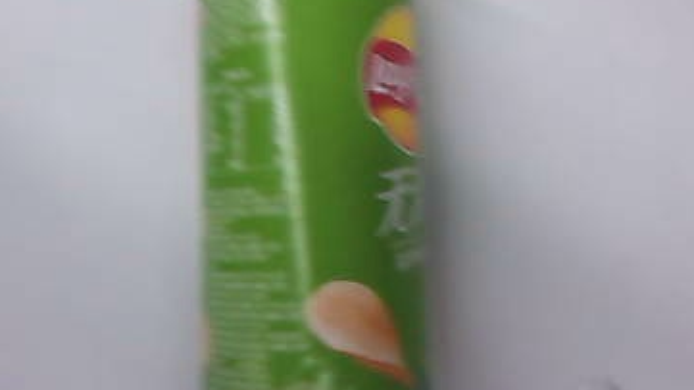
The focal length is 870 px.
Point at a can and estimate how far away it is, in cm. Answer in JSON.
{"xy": [312, 268], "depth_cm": 22.9}
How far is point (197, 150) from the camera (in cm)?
31.6
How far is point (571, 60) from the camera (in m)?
0.294
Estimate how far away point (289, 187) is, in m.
0.234
